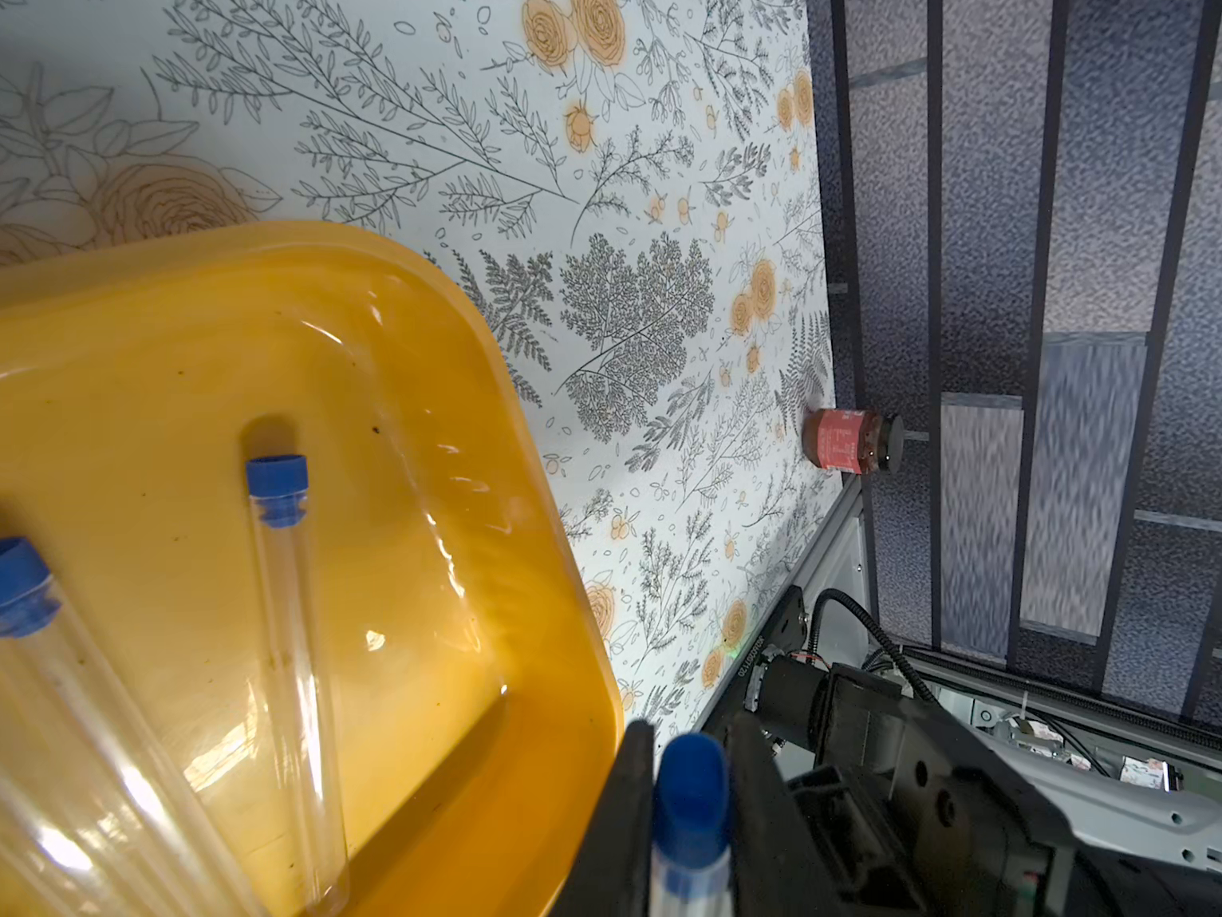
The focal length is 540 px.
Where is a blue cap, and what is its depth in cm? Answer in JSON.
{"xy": [689, 825], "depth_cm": 8.0}
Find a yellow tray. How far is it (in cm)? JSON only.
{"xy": [104, 373], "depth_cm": 14.5}
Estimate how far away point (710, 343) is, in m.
0.390
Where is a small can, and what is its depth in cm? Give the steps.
Pixel: (854, 443)
Edge pixels: (802, 436), (902, 445)
Apparent span = √((902 - 802)² + (445 - 436)²) = 100 px
Physical span ≈ 9.2 cm
Distance = focal length · physical span / apparent span = 540 · 9.2 / 100 = 49.7 cm
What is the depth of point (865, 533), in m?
0.739
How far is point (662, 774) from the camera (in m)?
0.085
